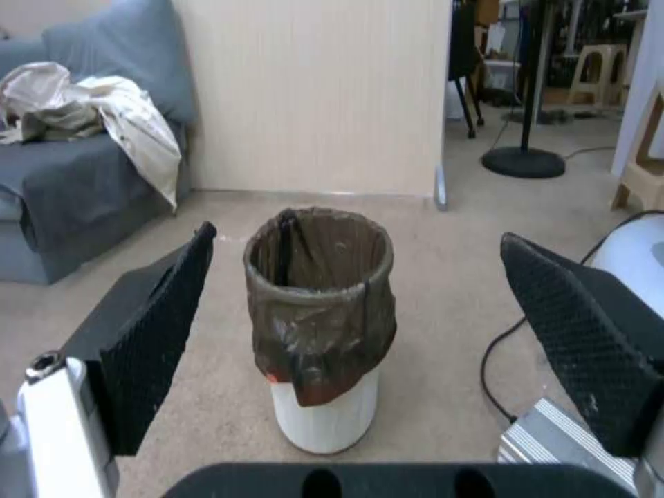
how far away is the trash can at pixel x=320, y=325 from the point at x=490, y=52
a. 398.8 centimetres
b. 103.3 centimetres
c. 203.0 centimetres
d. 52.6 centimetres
a
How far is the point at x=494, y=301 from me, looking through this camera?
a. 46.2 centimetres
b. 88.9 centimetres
b
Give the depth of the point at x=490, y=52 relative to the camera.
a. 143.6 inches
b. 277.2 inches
a
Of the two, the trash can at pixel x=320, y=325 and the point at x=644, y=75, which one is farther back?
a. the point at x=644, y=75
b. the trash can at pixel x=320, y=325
a
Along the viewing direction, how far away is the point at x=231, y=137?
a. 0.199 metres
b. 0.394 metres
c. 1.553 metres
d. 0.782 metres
c
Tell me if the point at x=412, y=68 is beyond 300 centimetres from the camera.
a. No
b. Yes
a
